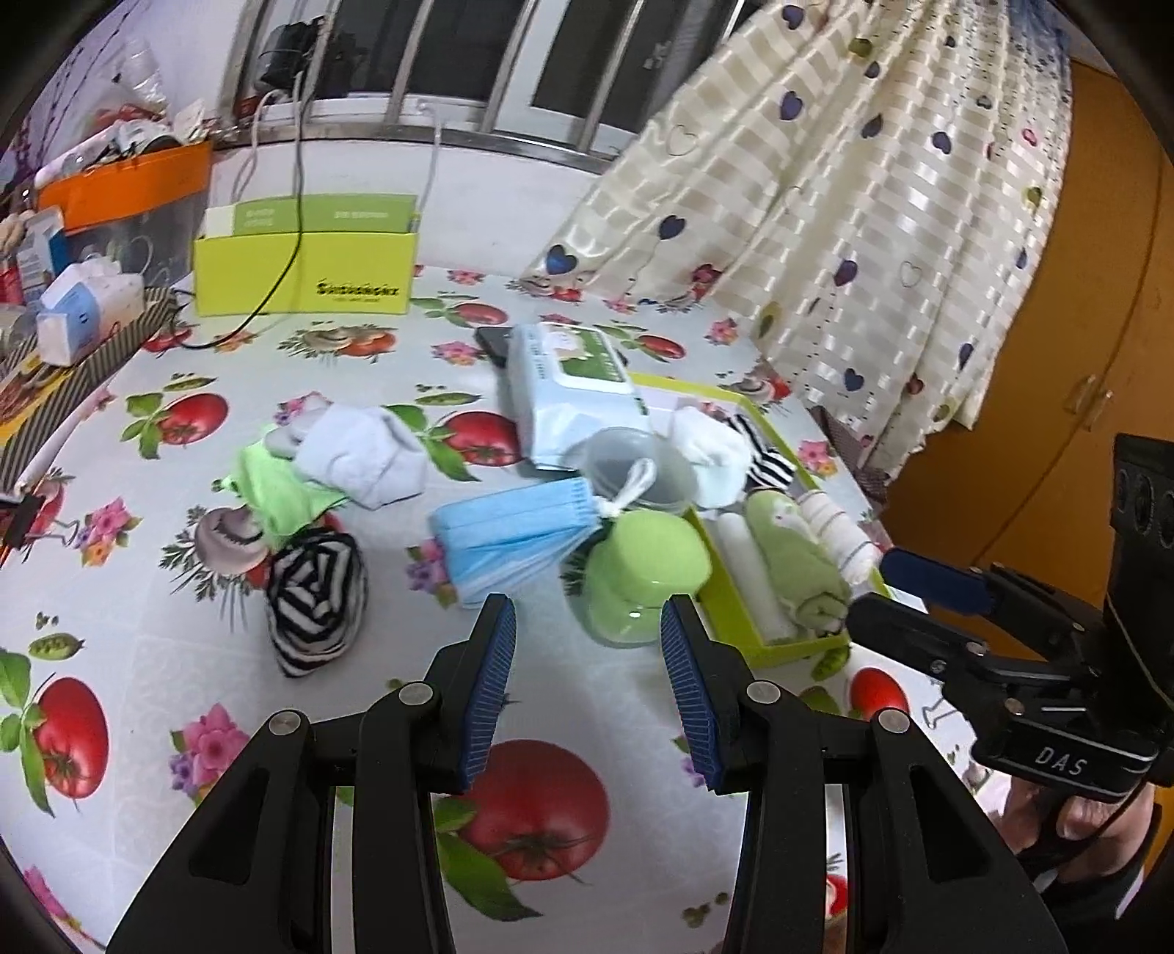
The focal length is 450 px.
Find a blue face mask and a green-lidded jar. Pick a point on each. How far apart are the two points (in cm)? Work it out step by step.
Blue face mask: at (514, 533), depth ~ 21.4 cm
Green-lidded jar: at (639, 573), depth ~ 19.7 cm
Difference in the image plane ~ 6.0 cm
Depth difference = 21.4 - 19.7 = 1.7 cm
Distance = sqrt(difference in the image plane**2 + depth difference**2) = sqrt(6.0**2 + 1.7**2) = 6.2 cm
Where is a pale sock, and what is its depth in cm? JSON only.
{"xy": [364, 456], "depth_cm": 23.4}
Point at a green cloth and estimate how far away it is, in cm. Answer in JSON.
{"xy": [279, 485], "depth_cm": 20.8}
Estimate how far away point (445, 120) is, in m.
0.47
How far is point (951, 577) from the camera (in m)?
0.14
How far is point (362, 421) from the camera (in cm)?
23.4
